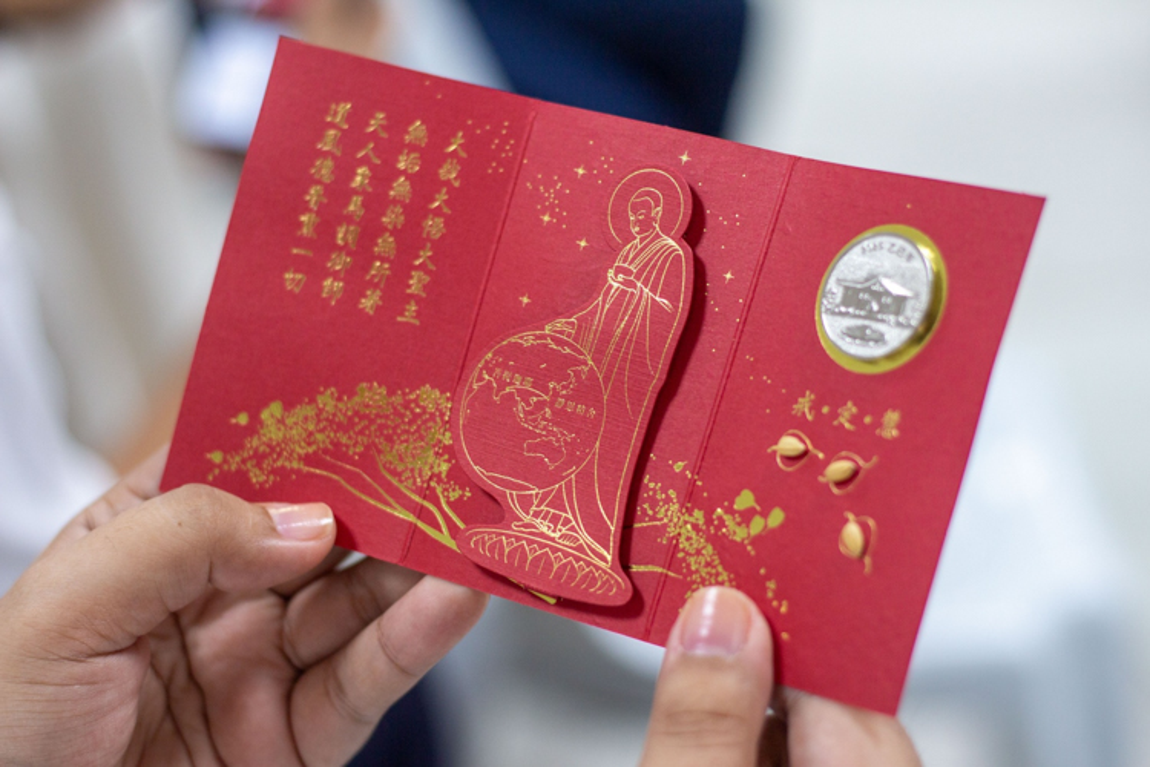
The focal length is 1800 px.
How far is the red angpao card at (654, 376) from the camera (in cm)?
36.0
